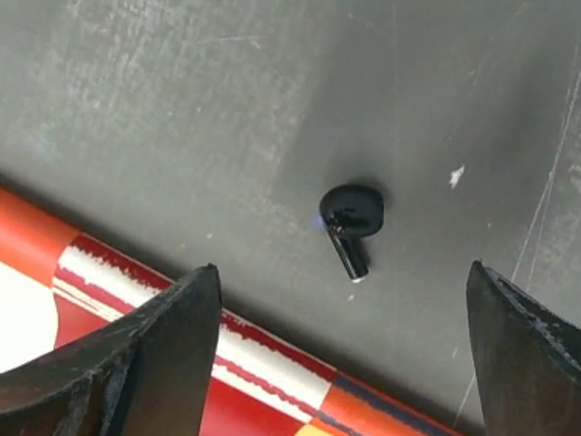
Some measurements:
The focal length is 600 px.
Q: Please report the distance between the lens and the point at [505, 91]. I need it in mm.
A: 147 millimetres
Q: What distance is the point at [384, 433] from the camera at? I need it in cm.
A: 18.7 centimetres
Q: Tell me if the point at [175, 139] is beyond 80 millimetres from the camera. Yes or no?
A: yes
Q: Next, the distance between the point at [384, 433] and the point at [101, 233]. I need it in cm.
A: 11.1 centimetres
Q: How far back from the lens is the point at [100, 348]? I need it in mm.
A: 96 millimetres
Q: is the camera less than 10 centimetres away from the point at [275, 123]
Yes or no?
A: no
